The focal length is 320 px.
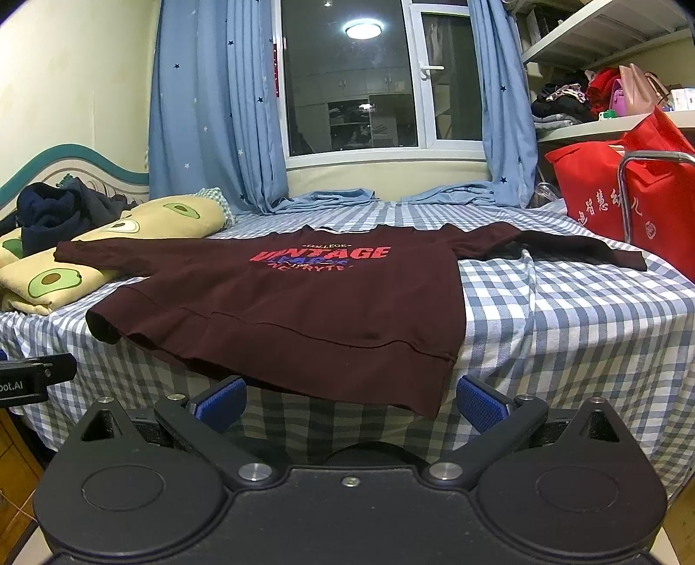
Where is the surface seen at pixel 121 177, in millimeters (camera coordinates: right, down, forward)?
(-1347, -715, 1446)

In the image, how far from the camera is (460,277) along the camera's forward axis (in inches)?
16.20

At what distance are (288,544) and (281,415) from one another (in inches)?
14.44

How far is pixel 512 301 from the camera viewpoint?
35.8 centimetres

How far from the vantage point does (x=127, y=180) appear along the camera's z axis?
1.492m

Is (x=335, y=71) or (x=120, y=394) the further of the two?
(x=335, y=71)

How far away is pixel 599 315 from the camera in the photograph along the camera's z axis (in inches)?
12.10

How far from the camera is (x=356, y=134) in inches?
68.59

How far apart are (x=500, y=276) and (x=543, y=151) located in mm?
1359

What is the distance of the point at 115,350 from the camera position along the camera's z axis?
1.252 ft

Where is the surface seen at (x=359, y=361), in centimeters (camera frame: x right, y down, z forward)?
(0.8, 6.0, 31.2)

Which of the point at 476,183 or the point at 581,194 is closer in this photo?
the point at 581,194

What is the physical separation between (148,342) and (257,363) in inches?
6.20

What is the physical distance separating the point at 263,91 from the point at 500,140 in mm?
1242

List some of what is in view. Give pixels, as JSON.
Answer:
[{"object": "red bag", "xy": [635, 204]}]

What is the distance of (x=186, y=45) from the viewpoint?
137.5cm

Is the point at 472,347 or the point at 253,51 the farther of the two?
the point at 253,51

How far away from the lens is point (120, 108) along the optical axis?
52.29 inches
